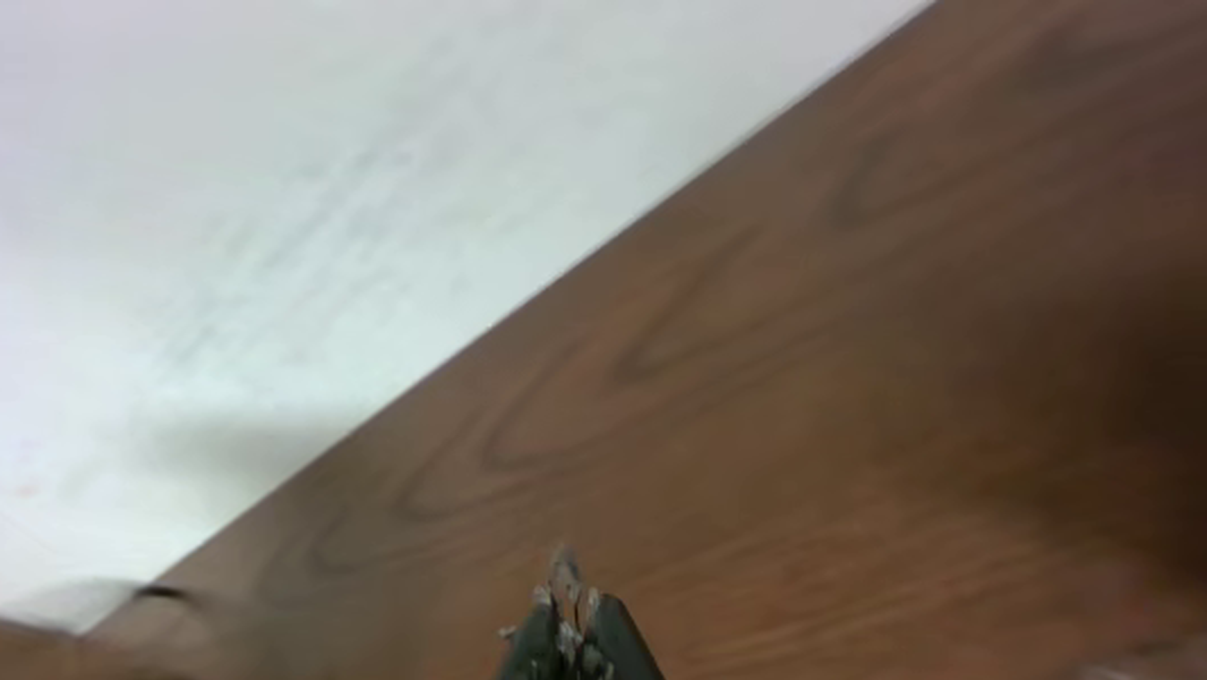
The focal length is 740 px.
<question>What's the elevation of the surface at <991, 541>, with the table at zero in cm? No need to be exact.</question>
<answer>0cm.</answer>
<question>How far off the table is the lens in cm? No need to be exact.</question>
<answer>25cm.</answer>
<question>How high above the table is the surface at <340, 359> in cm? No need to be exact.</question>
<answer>6cm.</answer>
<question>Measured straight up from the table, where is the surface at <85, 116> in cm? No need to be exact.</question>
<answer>26cm.</answer>
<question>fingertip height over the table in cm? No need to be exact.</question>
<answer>18cm.</answer>
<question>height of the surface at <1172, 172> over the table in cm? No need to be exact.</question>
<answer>0cm.</answer>
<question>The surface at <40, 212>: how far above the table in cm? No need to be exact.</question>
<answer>26cm.</answer>
